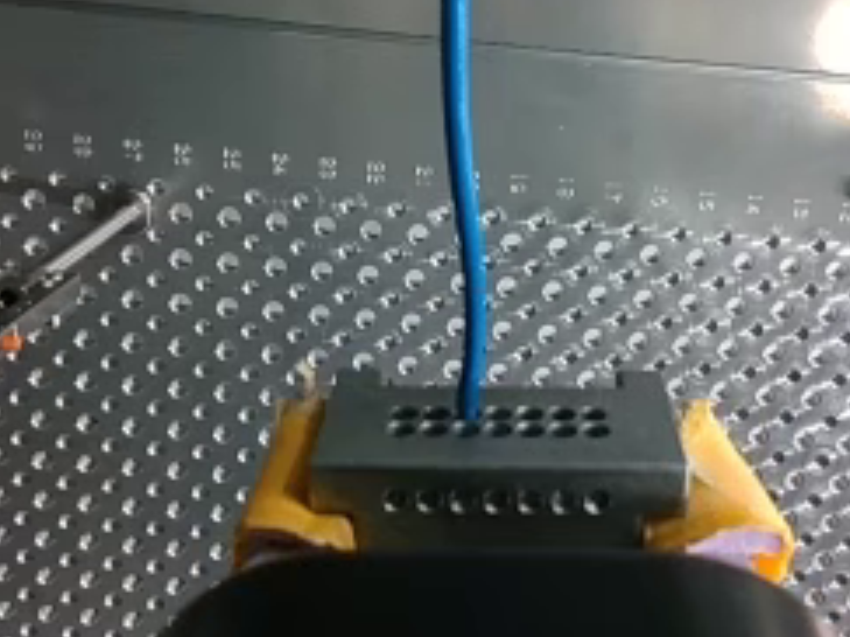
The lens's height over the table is 43.3 cm.
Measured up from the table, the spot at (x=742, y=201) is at 0.0 cm.
